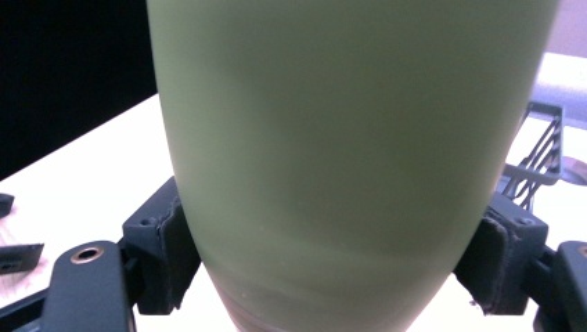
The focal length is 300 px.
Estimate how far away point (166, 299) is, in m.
0.073
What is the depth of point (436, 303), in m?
0.227
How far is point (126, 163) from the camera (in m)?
0.370
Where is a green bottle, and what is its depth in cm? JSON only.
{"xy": [346, 139], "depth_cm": 4.3}
